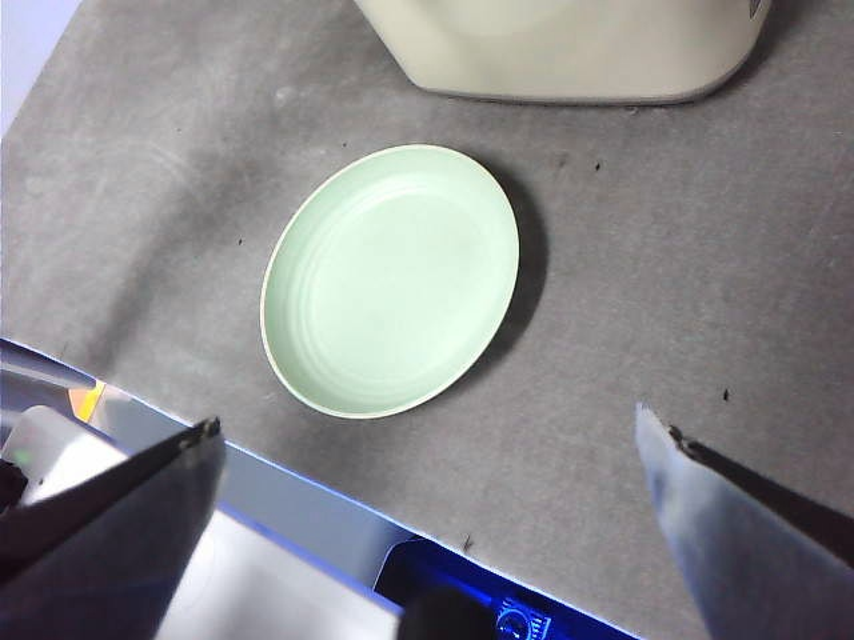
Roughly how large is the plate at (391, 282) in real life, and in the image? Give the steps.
True size ≈ 19.6 cm
Edge pixels: (307, 405), (471, 159)
Size in the image = √((471 − 307)² + (405 − 159)²) = 296 px
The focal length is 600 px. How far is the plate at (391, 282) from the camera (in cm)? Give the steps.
Distance = focal length × true size ÷ size in the image = 600 × 19.6 ÷ 296 = 39.7 cm
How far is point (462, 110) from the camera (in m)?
0.452
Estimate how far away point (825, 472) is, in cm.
28.4
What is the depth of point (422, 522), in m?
0.360
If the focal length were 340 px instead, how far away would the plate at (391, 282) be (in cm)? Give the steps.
Distance = focal length × true size ÷ size in the image = 340 × 19.6 ÷ 296 = 22.5 cm
